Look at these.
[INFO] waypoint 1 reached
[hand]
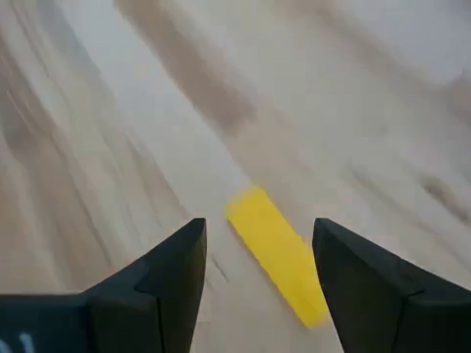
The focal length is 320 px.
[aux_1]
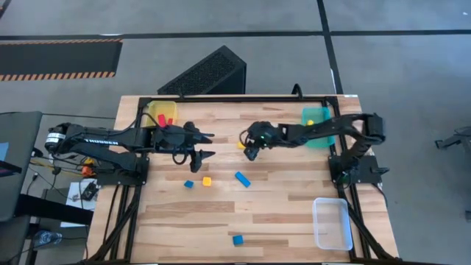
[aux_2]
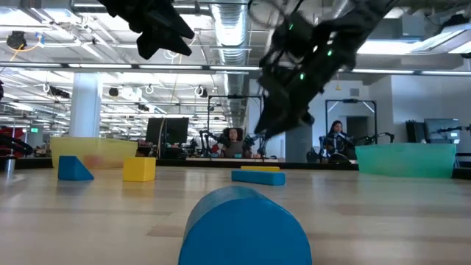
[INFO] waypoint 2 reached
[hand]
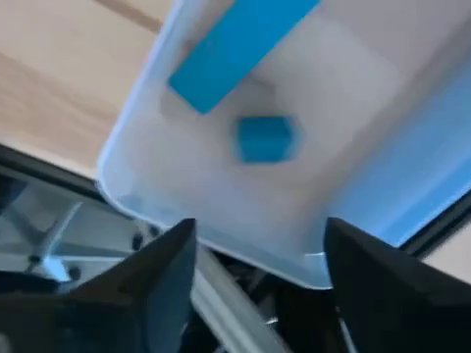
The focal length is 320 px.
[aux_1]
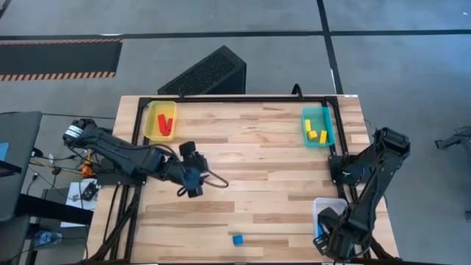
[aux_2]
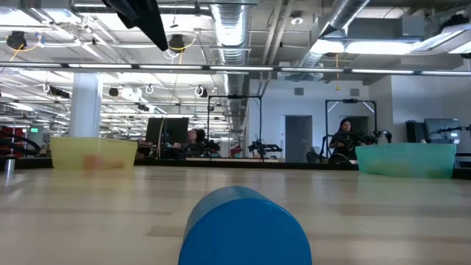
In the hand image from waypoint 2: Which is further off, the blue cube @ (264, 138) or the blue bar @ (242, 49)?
the blue cube
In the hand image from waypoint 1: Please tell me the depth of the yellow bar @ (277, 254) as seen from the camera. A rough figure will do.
194 millimeters
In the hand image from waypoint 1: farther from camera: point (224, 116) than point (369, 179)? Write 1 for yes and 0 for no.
1
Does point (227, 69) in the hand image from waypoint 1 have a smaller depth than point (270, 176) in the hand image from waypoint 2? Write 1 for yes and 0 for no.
0
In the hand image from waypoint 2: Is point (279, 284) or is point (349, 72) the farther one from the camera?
point (279, 284)
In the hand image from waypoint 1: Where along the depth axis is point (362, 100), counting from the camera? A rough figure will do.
240 millimeters
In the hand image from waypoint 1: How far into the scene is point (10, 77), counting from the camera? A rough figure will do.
321 millimeters
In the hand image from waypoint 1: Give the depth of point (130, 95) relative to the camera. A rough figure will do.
282 millimeters
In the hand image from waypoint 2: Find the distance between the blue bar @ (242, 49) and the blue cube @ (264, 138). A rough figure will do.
45 millimeters
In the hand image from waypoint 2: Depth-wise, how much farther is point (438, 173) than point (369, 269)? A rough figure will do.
89 millimeters
